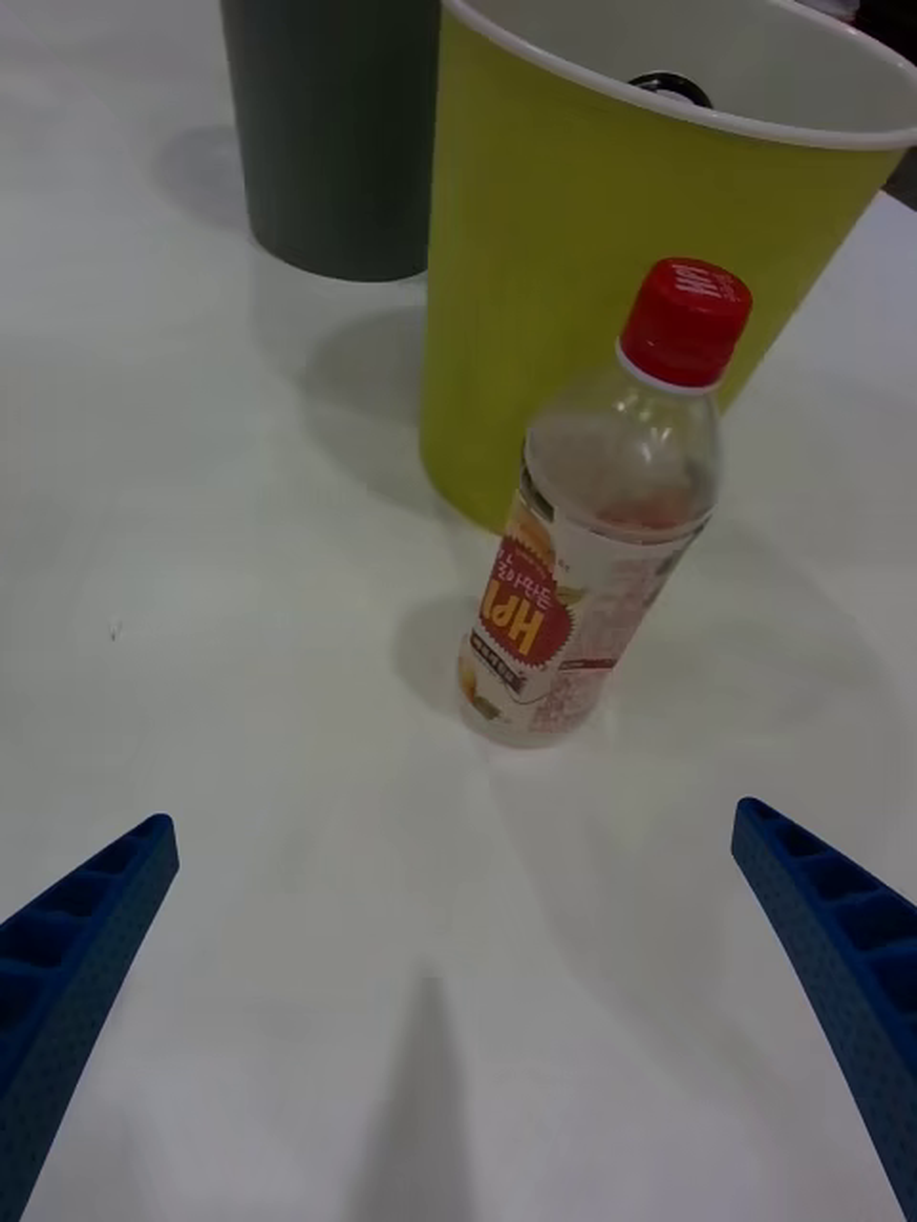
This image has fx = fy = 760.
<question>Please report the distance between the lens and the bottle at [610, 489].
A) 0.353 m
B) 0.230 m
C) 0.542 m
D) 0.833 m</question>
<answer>B</answer>
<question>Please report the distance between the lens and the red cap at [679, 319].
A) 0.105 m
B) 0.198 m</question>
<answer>B</answer>
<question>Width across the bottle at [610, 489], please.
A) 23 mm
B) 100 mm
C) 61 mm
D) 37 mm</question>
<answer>C</answer>
